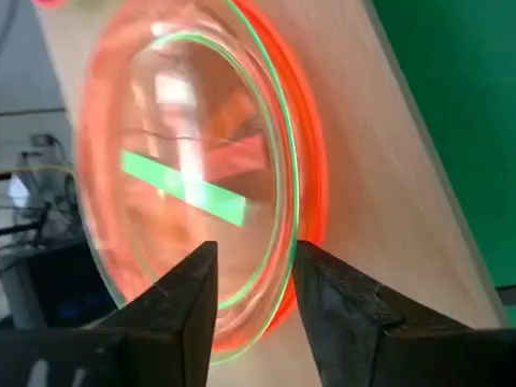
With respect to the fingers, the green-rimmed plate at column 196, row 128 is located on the left.
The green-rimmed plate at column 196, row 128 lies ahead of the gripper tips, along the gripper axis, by 6.2 centimeters.
